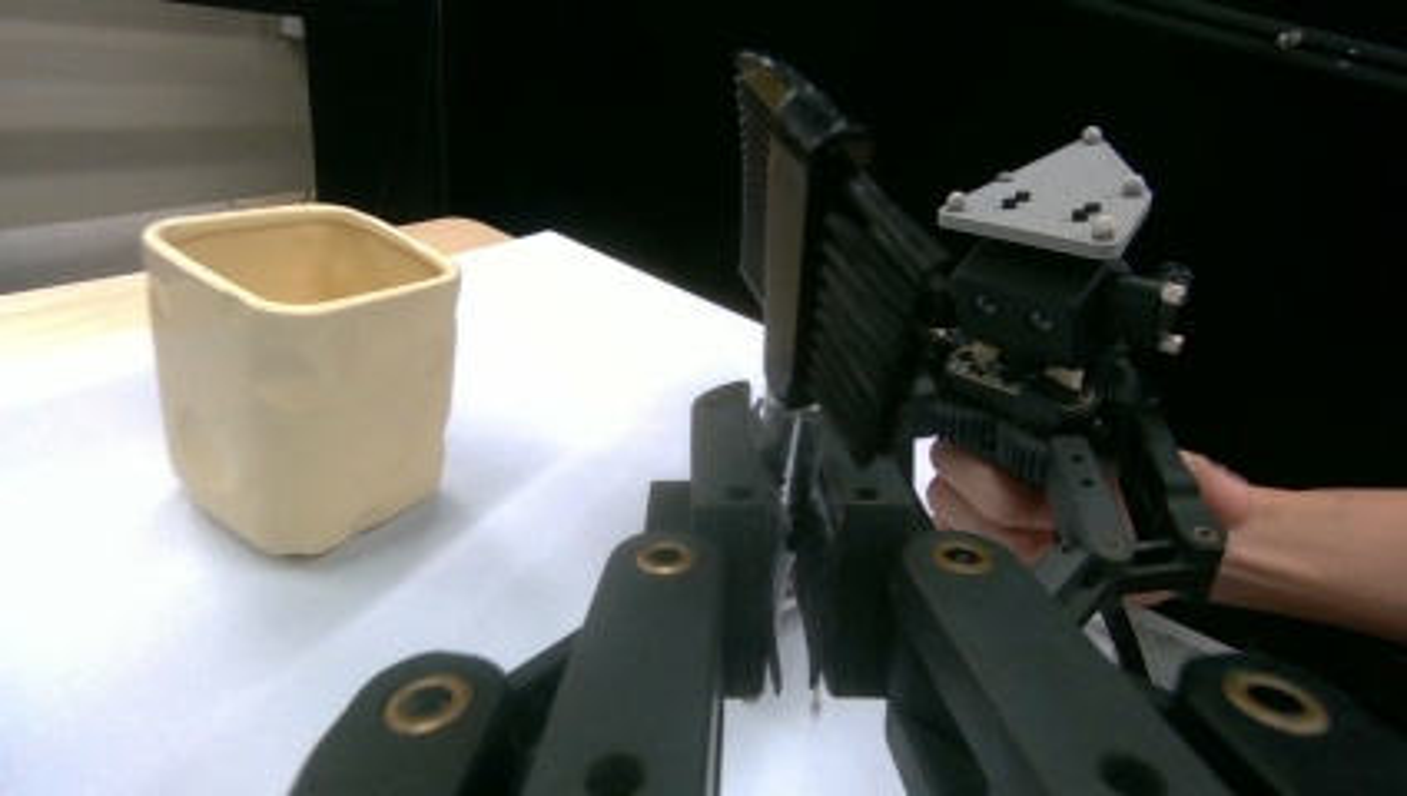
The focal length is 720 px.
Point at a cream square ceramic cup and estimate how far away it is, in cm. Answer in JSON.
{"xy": [270, 373], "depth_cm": 22.4}
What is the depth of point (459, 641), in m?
0.261
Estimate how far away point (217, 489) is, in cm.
26.0
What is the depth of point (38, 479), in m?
0.271
